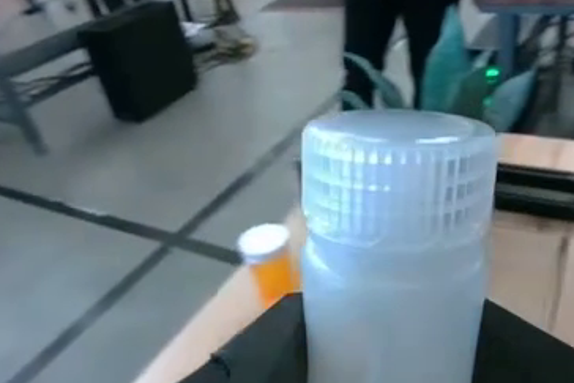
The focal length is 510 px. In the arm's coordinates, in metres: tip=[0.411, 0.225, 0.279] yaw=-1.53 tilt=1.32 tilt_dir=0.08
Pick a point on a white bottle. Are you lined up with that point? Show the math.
White bottle: pixel (395, 282)
Where the gripper would land if lowered vertically: (394, 320)
Gap right in the image ≈ 0.001 m
Gap up in the image ≈ -0.016 m, after correcting for the viewing angle (in raw pixels, the point is above the landing spot)
Image right, in the arm's axes = (cos(yaw), sin(yaw)) = (cos(-1.53), sin(-1.53)) = (0.041, -0.999)
Image up, in the arm's axes = (-sin(yaw), cos(yaw)) = (0.999, 0.041)
Move = gap right × image right + gap up × image up = 0.001 × (0.041, -0.999) + (-0.016) × (0.999, 0.041) = (-0.016, -0.002) m
Target = tip + move = (0.411, 0.225) + (-0.016, -0.002) = (0.395, 0.223) m
Length of the move = √((-0.016)² + (-0.002)²) = 0.016 m
Lined up (within 0.02 m)? 0.016 < 0.02, so yes
